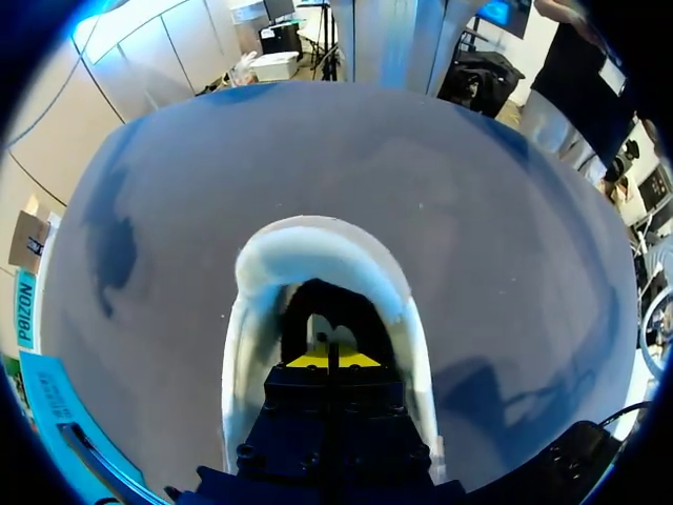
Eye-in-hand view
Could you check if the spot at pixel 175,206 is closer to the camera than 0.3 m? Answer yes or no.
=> yes
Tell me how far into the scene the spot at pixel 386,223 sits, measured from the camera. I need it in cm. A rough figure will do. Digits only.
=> 19
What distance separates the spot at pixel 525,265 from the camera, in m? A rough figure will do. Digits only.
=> 0.17
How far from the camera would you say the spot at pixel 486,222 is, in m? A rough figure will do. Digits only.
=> 0.18
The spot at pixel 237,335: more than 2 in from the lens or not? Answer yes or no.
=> yes
